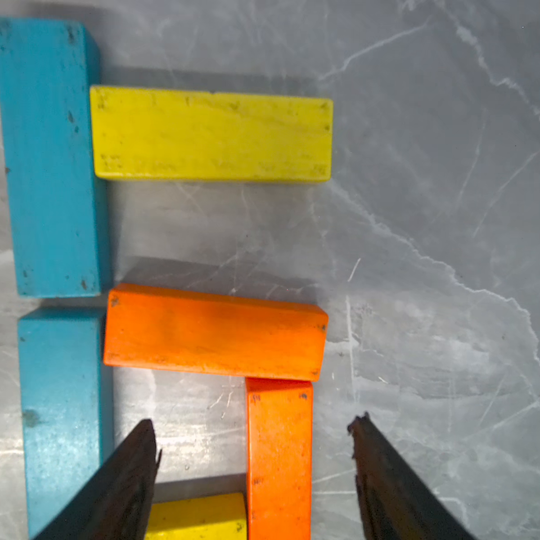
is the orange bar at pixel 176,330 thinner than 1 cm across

Nope

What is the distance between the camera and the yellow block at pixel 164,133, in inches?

4.4 in

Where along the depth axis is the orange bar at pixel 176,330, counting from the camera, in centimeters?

12.3 cm

